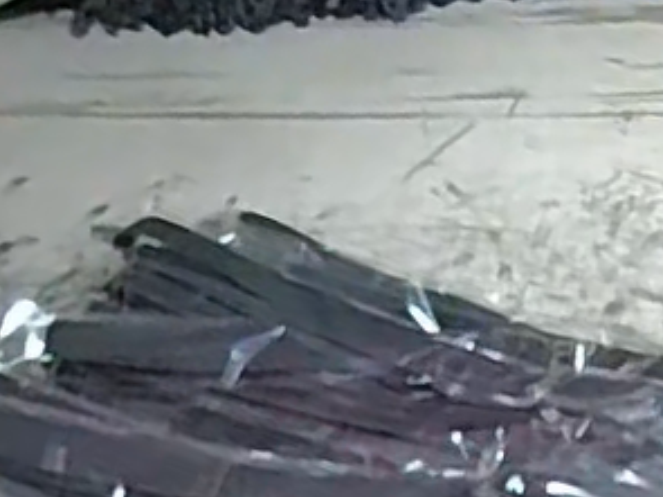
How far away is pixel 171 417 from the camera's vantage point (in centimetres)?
75.6

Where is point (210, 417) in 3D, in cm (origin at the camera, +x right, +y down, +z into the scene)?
(-7.0, 9.8, 75.1)

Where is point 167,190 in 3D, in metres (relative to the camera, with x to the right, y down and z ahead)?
(-0.127, -0.046, 0.986)

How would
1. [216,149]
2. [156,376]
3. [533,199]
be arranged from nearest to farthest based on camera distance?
[156,376], [533,199], [216,149]

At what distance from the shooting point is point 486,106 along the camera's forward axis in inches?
41.04

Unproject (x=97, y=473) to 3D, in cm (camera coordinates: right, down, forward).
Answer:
(-12.2, 11.7, 68.2)

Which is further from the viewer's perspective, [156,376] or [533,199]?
[533,199]

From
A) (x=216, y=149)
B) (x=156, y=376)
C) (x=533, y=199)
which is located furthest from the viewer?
(x=216, y=149)

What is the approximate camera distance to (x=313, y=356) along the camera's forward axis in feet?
2.428

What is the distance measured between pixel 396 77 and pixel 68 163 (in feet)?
0.963

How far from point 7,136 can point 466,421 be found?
0.574 m

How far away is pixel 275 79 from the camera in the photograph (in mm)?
1146

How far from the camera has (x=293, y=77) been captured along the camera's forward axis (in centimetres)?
114.8

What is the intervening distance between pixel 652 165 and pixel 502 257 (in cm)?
15.9

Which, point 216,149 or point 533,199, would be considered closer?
point 533,199

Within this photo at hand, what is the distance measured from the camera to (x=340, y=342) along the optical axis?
0.738m

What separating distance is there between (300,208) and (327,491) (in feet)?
1.126

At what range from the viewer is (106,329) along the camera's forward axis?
78.3cm

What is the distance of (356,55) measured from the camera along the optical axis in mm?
1172

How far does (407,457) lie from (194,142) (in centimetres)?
42.8

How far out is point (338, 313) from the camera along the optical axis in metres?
0.760
